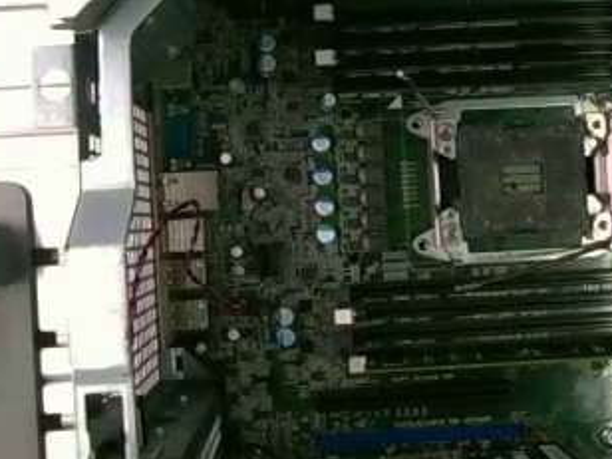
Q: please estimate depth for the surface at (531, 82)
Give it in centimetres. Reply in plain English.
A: I'd say 36.0 centimetres.
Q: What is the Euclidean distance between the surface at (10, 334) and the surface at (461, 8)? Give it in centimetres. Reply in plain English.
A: Best guess: 26.2 centimetres.
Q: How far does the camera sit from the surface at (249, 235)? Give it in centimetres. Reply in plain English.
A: 36.2 centimetres.
